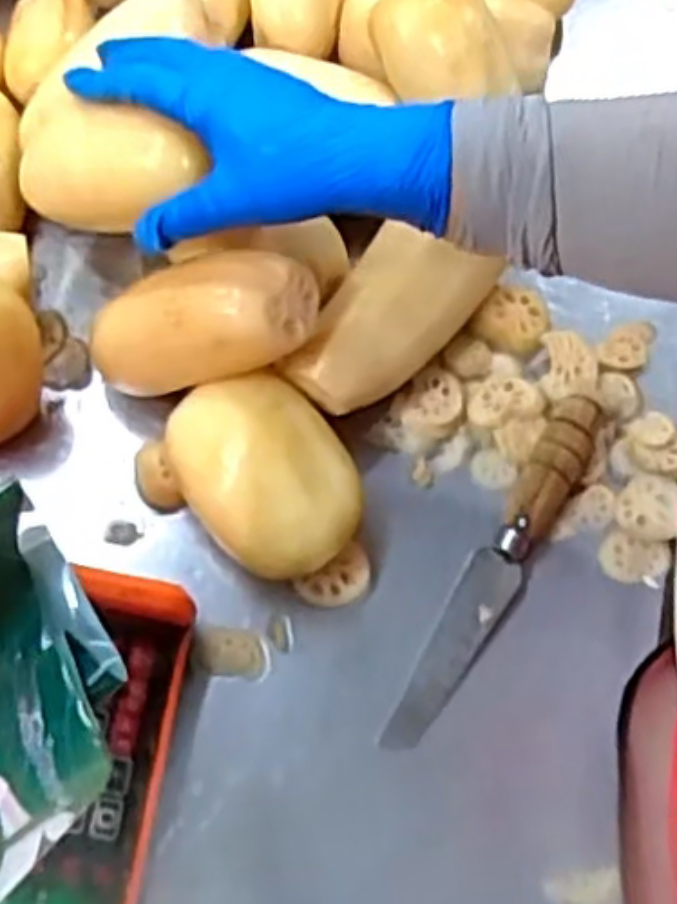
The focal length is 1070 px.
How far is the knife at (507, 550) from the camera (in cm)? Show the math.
Edges: (591, 397), (400, 750)
True size across the line of sight: about 20.0 cm
Apparent size = sqrt((591 - 400)^2 + (750 - 397)^2) = 401 px
Depth = focal length * true size / apparent size = 1070 * 20.0 / 401 = 53.4 cm
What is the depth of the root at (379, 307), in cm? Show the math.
Edges: (447, 240), (325, 412)
True size across the line of sight: about 11.5 cm
Apparent size = sqrt((447 - 325)^2 + (412 - 240)^2) = 211 px
Depth = focal length * true size / apparent size = 1070 * 11.5 / 211 = 58.3 cm
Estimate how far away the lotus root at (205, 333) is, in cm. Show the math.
Edges: (90, 351), (318, 290)
True size across the line of sight: about 12.0 cm
Apparent size = sqrt((318 - 90)^2 + (351 - 290)^2) = 236 px
Depth = focal length * true size / apparent size = 1070 * 12.0 / 236 = 54.4 cm
